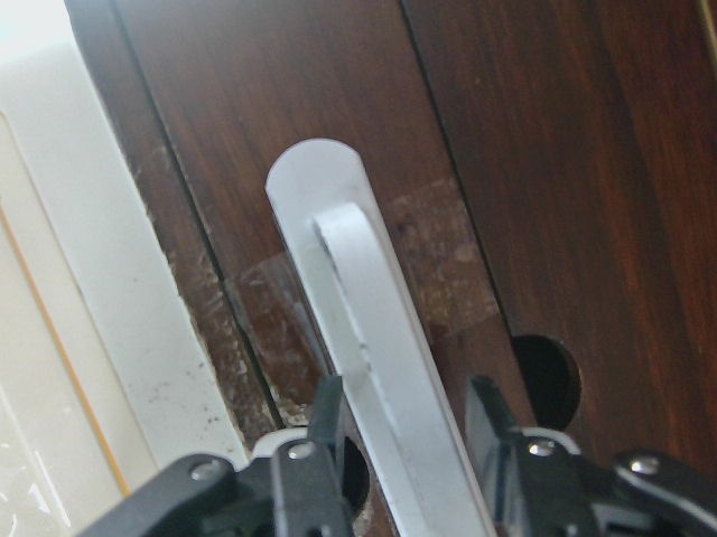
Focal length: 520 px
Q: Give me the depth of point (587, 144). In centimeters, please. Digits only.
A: 17.3
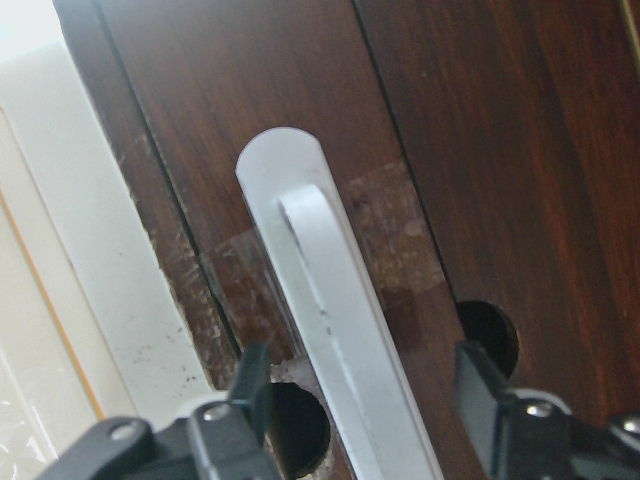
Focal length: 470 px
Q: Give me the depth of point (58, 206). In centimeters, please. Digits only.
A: 15.7
